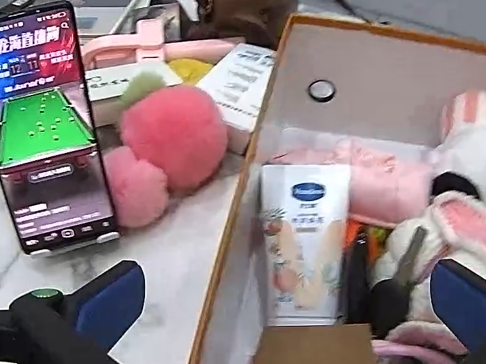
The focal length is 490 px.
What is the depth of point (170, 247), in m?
0.343
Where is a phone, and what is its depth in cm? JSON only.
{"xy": [45, 124], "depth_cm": 28.8}
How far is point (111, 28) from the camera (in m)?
0.535
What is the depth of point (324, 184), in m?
0.312
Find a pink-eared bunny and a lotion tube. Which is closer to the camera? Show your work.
Pink-eared bunny: pixel (473, 242), depth ≈ 24.4 cm
Lotion tube: pixel (305, 237), depth ≈ 29.5 cm
Depths: 24.4 < 29.5
Closer to the camera: pink-eared bunny
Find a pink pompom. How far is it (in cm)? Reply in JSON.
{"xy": [171, 137], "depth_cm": 35.1}
